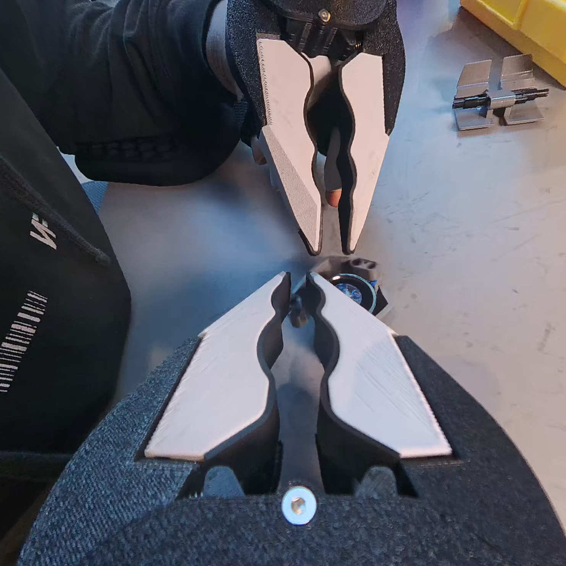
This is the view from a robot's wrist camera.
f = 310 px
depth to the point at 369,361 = 3.3 in
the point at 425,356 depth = 3.3 in
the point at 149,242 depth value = 10.5 in
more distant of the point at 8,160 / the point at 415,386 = the point at 8,160
